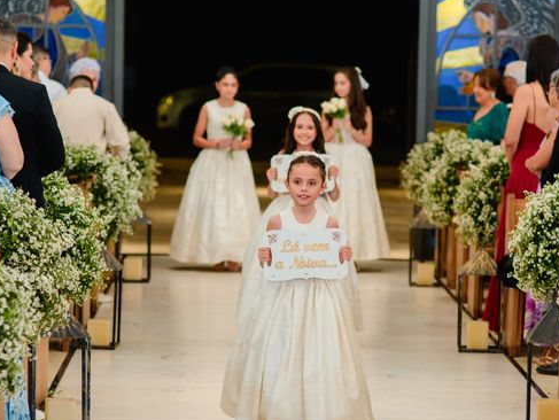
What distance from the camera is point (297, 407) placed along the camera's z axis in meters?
6.56

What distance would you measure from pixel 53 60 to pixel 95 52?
15.0 inches

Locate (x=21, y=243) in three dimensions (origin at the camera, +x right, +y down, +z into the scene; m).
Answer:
(-1.06, 0.14, 6.22)

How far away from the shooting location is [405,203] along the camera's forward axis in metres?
20.2

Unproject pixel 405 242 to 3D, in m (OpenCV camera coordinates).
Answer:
(1.31, 0.34, 15.70)

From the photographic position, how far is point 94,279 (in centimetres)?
723

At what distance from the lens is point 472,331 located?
9381mm

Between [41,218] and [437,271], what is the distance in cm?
684

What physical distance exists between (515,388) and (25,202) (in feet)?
10.6

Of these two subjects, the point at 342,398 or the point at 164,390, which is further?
the point at 164,390

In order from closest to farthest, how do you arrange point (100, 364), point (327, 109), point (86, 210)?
point (86, 210), point (100, 364), point (327, 109)

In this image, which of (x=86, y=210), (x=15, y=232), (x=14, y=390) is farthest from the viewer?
(x=86, y=210)

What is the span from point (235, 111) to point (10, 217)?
6.90 meters

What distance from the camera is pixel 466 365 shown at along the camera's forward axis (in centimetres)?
897

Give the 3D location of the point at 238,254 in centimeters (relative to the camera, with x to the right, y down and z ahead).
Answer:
(-36, 38, 1304)

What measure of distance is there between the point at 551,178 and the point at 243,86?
19335 mm

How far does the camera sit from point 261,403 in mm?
6637

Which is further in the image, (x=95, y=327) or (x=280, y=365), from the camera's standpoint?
(x=95, y=327)

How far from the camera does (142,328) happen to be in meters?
10.2

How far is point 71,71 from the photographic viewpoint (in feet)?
37.5

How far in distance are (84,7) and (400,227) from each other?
5265 mm

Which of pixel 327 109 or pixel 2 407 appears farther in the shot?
pixel 327 109

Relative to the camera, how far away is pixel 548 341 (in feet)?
23.3
